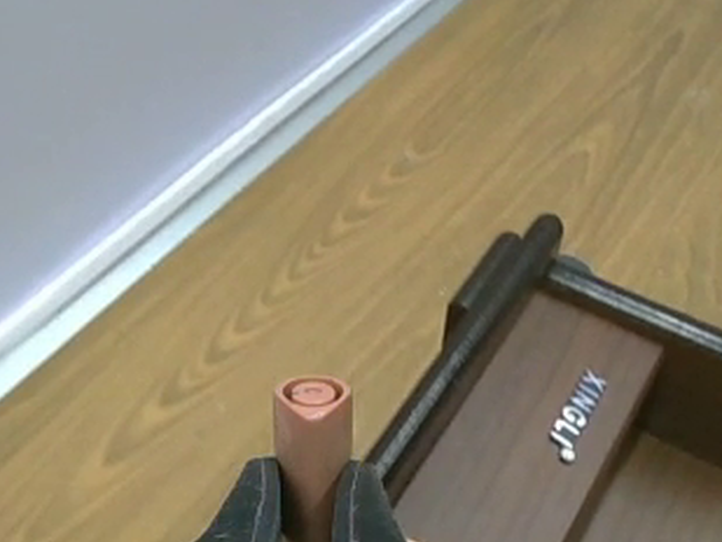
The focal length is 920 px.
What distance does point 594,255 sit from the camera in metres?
0.452

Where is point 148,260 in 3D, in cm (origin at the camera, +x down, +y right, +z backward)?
(-0.5, -10.7, -46.4)

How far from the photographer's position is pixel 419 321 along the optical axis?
0.427 m

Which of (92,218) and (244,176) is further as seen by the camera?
(244,176)

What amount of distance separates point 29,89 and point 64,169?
46 mm

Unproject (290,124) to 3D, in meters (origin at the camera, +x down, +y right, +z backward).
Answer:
(-0.083, -0.041, -0.541)

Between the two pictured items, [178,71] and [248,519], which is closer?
[248,519]

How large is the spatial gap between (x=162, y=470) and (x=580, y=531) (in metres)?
0.195

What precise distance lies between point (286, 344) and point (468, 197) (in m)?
0.132

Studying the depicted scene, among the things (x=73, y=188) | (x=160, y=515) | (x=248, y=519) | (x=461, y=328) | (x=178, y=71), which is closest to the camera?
(x=248, y=519)

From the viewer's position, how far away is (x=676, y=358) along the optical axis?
0.250 meters

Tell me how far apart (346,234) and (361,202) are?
25 millimetres

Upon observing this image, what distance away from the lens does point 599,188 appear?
0.486m

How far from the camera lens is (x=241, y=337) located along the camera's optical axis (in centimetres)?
42.4

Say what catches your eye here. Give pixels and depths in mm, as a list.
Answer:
- organizer (632, 477): 265 mm
- pinched pen (309, 412): 136 mm

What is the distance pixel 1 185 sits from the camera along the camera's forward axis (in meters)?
0.413

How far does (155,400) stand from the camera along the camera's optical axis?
0.401m

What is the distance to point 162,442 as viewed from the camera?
1.264ft
